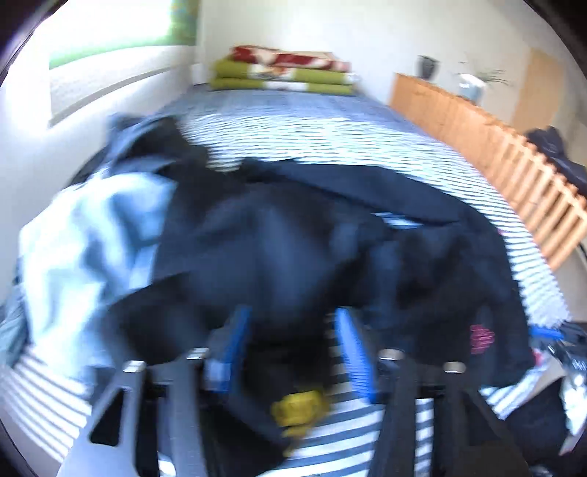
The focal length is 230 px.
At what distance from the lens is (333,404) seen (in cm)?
20.4

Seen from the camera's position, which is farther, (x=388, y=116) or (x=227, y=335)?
(x=388, y=116)

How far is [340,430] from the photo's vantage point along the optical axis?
0.610 ft

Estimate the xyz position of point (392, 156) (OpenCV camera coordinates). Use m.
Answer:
(0.313, -0.292, 0.624)

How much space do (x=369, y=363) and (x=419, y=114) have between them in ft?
4.715

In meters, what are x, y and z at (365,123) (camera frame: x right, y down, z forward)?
(0.313, -0.543, 0.834)

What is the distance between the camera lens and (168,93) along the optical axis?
89.5 centimetres

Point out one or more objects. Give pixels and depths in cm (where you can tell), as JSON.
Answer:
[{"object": "light blue garment", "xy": [92, 238]}, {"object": "striped bed cover", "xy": [330, 125], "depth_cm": 74.7}, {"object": "wooden slatted rail", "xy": [495, 146]}, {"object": "black garment", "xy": [367, 235]}]

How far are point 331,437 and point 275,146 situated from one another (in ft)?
2.065

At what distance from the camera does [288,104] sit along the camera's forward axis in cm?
90.4

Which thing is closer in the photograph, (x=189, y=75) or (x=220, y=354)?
(x=220, y=354)

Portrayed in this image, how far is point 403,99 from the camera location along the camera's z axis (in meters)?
1.103

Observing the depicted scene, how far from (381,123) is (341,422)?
3.672 ft

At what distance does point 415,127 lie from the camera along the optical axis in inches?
39.06

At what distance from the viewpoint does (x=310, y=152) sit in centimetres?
56.6

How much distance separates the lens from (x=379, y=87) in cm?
144.3

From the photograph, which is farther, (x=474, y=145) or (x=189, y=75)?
(x=189, y=75)

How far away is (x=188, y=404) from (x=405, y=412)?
5.8cm
